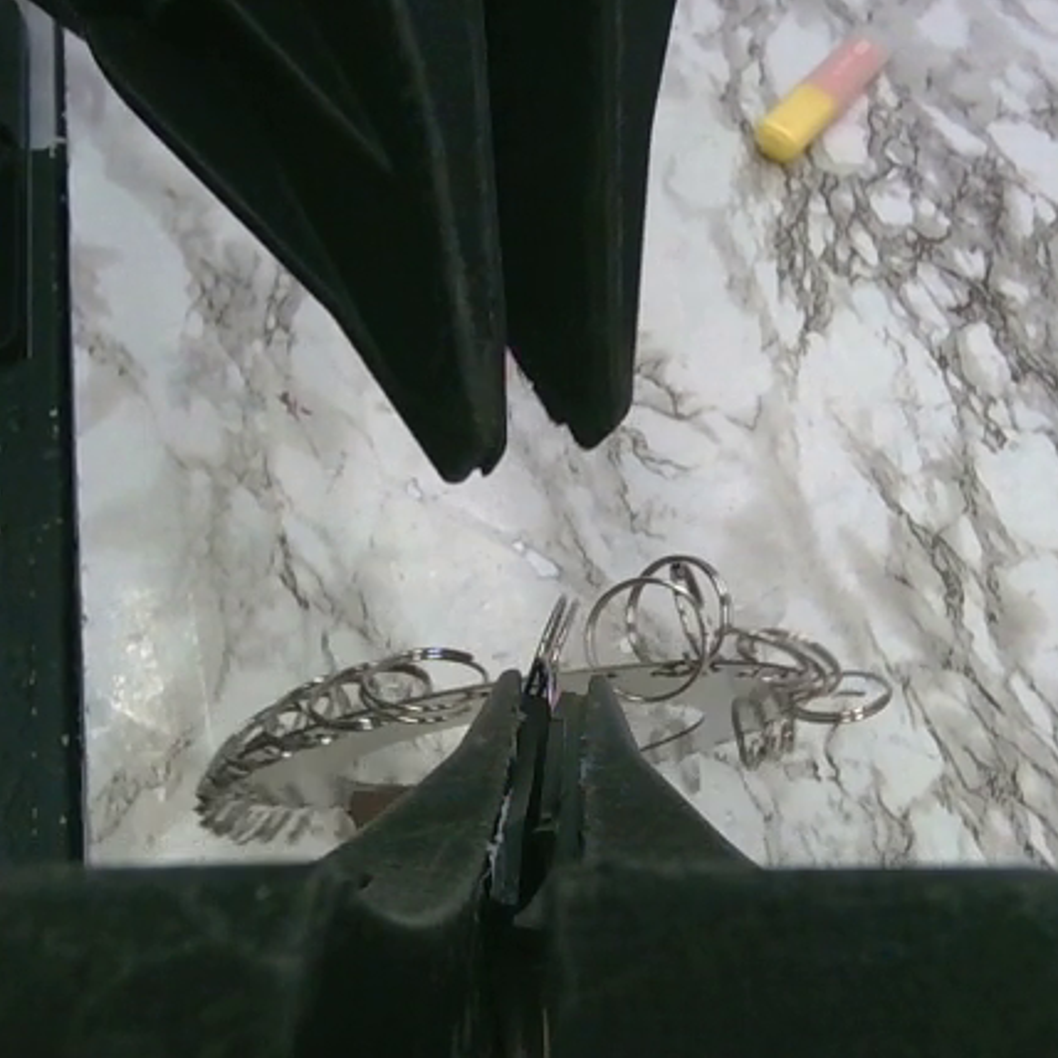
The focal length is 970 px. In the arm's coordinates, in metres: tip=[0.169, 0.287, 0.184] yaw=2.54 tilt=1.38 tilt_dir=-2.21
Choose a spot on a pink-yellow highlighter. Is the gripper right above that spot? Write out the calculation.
Pink-yellow highlighter: at (839, 80)
Going straight down, the gripper lands at: (502, 899)
Error right in the image ~ 0.143 m
Error up in the image ~ 0.380 m
Image right, in the arm's axes = (cos(yaw), sin(yaw)) = (cos(2.54), sin(2.54)) = (-0.824, 0.566)
Image up, in the arm's axes = (-sin(yaw), cos(yaw)) = (-0.566, -0.824)
Move = error right * image right + error up * image up = 0.143 * (-0.824, 0.566) + 0.380 * (-0.566, -0.824) = (-0.333, -0.232) m
New position = tip + move = (0.169, 0.287) + (-0.333, -0.232) = (-0.164, 0.055) m
Length of the move = sqrt((-0.333)**2 + (-0.232)**2) = 0.406 m
Lined up (within 0.02 m)? 0.406 >= 0.02, so no
